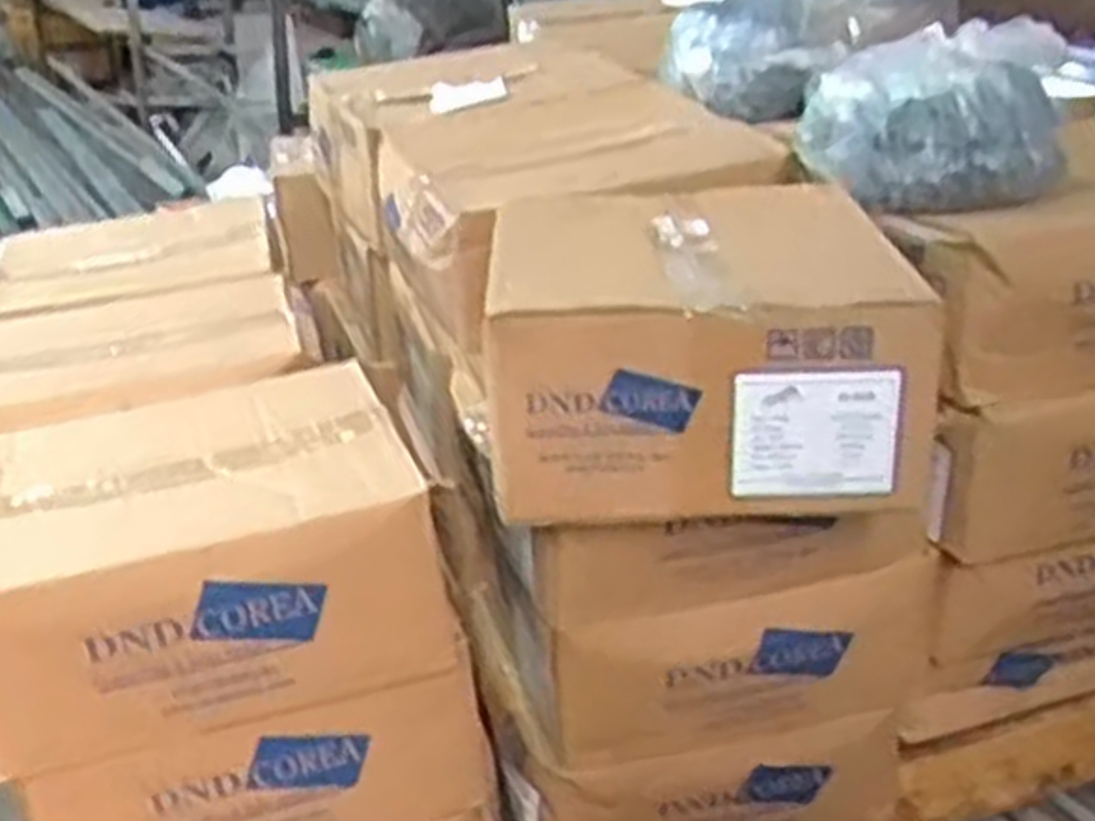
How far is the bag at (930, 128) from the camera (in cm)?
114.7
